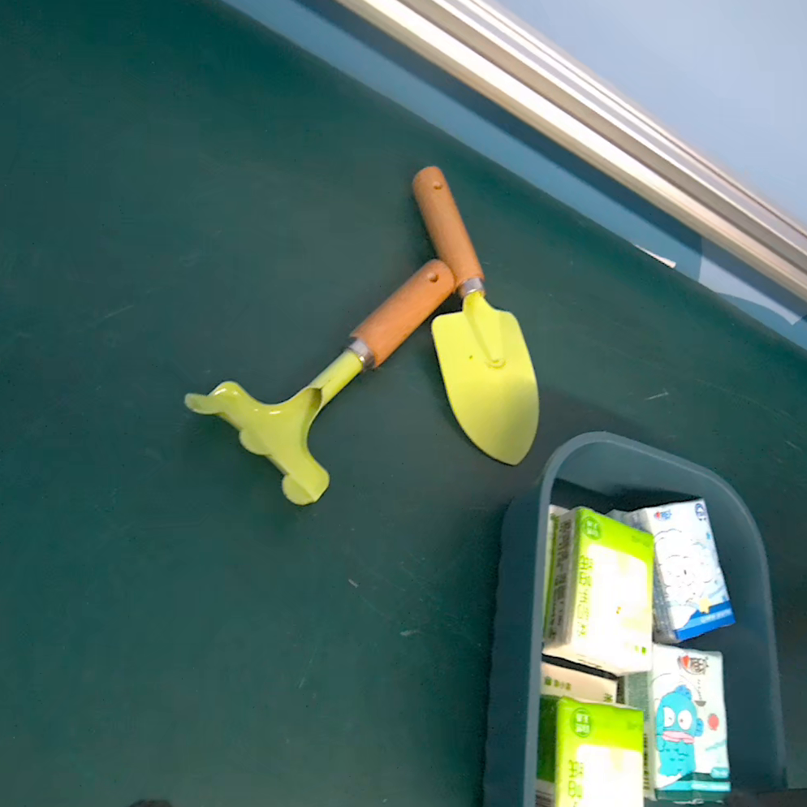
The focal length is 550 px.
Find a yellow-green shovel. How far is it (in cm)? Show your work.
Position in the image: (483, 355)
Edges: (429, 167), (513, 463)
Span in the image = √((513 - 429)² + (463 - 167)²) = 308 px
Physical span ≈ 18.3 cm
Distance = focal length · physical span / span in the image = 550 · 18.3 / 308 = 32.7 cm
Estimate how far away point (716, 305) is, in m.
0.471
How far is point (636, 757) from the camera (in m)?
0.265
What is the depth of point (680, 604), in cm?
30.4
